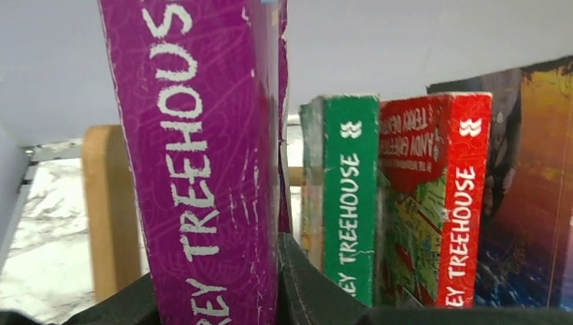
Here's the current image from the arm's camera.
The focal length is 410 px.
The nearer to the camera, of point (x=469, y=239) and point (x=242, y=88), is point (x=242, y=88).
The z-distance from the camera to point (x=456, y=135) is 163 millimeters.
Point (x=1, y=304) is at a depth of 373 millimeters.
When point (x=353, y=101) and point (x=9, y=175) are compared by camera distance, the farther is point (x=9, y=175).
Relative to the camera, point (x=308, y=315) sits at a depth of 73 millimeters.
